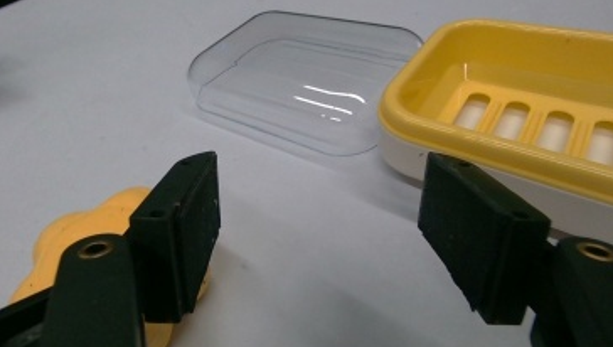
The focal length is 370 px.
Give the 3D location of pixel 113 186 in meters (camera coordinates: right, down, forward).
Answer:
(-0.103, 0.007, 0.191)

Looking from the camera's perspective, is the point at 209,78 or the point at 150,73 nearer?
the point at 209,78

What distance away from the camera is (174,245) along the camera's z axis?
0.069 m

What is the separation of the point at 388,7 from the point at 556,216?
8.65 inches

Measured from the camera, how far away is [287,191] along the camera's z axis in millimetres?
172

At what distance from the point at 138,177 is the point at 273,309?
108 millimetres

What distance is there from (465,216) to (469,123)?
4.28 inches

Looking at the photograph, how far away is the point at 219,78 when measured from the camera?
0.824ft

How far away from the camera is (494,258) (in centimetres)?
7.2

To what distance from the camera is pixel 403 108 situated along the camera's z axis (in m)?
0.145

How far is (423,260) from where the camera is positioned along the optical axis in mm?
140

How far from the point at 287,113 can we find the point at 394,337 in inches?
5.22

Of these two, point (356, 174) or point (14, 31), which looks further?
point (14, 31)

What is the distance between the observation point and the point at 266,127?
8.14 inches

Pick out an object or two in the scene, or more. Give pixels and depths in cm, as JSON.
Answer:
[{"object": "slotted floor", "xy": [539, 106], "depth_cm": 17.4}]

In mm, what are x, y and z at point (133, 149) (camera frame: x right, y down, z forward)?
(-102, -14, 211)

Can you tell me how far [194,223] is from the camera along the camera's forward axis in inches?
3.08

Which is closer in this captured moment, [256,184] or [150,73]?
[256,184]
